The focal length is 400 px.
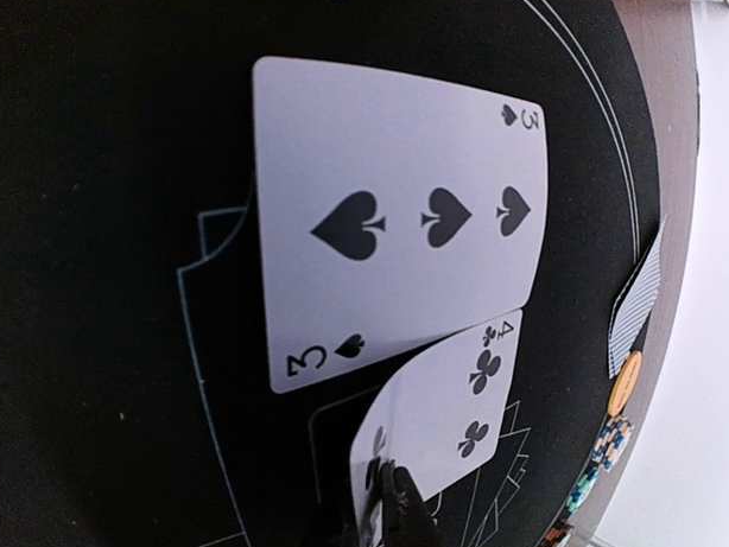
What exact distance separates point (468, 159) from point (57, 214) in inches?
3.28

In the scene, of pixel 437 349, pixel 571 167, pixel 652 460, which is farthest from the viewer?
pixel 652 460

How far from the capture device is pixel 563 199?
0.399 ft

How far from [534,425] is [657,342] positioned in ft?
0.797

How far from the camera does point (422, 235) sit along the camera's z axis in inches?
3.40

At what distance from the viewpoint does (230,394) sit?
7.0 centimetres

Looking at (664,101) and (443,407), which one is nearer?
(443,407)

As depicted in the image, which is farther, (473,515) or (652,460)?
(652,460)

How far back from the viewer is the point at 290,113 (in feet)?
0.207

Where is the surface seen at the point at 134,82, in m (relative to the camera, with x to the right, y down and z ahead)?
(-0.034, -0.028, 0.048)

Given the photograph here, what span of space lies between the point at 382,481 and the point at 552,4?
0.477 ft

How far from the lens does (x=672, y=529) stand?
0.370m

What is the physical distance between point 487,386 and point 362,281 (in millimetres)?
63

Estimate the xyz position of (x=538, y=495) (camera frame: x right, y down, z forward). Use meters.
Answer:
(0.099, 0.127, 0.191)

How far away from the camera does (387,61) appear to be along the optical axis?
7.2cm

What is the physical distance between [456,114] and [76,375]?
0.091 metres

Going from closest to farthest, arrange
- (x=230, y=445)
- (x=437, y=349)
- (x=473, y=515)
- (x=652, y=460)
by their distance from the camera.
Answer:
(x=230, y=445)
(x=437, y=349)
(x=473, y=515)
(x=652, y=460)

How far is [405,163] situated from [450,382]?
0.195 ft

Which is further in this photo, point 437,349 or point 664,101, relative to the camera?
point 664,101

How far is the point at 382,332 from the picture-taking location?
3.41 inches

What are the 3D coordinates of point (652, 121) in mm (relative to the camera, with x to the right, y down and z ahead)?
(156, -82, 169)

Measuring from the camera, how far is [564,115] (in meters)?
0.113

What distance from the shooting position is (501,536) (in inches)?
7.06
